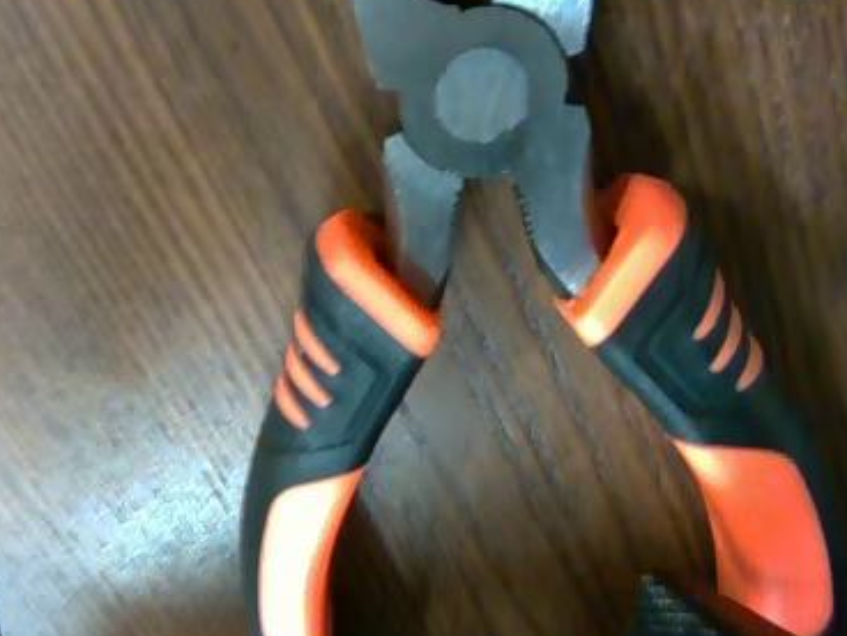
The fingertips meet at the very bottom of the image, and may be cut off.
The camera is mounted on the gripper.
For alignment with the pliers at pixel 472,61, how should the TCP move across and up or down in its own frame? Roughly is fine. Right: 2 cm, up: 7 cm.
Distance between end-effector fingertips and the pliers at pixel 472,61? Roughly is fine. About 7 cm.
